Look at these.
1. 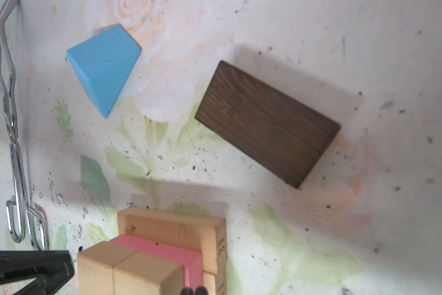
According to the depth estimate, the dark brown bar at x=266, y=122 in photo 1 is 106 millimetres from the camera.
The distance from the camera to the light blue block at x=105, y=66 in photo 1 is 146 millimetres.
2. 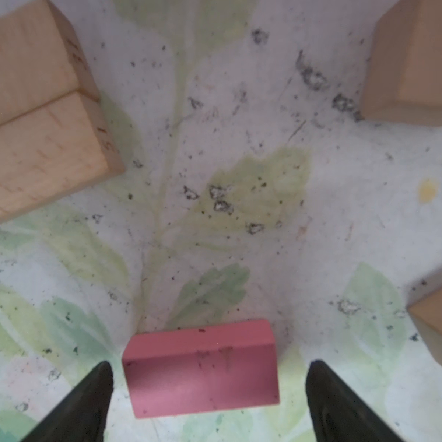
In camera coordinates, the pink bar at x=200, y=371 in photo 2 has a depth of 95 millimetres.
